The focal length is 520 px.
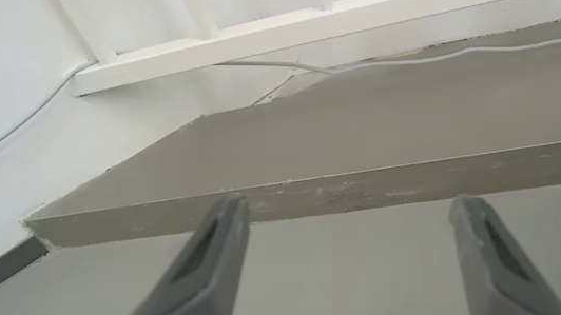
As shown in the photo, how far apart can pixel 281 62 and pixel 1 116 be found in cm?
48.5

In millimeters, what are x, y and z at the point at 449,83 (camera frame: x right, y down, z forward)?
(274, -119, 810)

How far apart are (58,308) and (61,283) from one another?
0.055 metres

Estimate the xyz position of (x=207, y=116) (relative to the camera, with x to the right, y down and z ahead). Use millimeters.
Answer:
(-137, -80, 1024)

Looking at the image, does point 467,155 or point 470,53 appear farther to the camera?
point 470,53

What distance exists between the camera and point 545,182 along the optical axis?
2.157 feet

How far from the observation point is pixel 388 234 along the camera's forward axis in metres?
0.703

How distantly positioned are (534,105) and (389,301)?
0.342 m

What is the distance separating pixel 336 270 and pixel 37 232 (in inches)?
22.75

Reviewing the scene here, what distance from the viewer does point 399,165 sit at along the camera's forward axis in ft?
2.301

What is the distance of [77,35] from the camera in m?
0.876

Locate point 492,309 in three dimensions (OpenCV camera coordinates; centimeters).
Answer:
(3.5, 2.5, 8.1)

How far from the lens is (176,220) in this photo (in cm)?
86.3

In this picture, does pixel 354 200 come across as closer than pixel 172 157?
Yes

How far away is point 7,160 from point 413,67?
27.60 inches

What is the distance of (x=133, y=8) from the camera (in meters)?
0.908

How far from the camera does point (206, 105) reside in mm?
1035

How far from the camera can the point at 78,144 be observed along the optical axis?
0.947m

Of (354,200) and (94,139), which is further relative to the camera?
(94,139)

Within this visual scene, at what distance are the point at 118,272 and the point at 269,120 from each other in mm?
356

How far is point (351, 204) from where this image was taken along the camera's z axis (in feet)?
2.486
